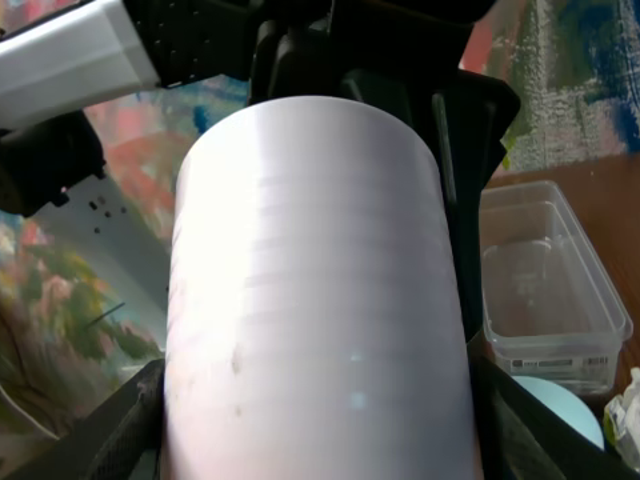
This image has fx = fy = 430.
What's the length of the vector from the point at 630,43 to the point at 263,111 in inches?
35.3 inches
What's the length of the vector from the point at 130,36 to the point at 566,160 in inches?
34.2 inches
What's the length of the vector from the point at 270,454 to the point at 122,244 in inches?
15.4 inches
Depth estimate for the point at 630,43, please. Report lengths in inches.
28.7 inches
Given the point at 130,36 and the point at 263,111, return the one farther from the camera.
the point at 130,36
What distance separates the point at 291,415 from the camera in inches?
2.7 inches
